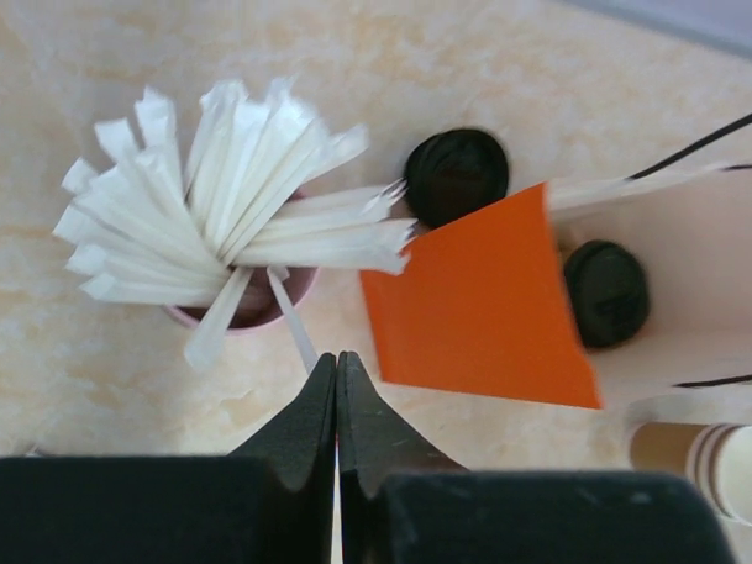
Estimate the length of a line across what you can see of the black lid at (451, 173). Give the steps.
True size ~ 10.0 cm
Edges: (405, 195), (504, 150)
Size in the image = sqrt((504 - 405)**2 + (195 - 150)**2) = 109 px
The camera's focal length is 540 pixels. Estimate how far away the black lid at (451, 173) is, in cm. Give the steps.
Distance = focal length * true size / size in the image = 540 * 10.0 / 109 = 49.5 cm
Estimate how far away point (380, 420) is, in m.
0.095
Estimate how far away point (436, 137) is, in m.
0.474
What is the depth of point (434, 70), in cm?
54.0
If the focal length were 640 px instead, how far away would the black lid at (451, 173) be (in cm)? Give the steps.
Distance = focal length * true size / size in the image = 640 * 10.0 / 109 = 58.7 cm
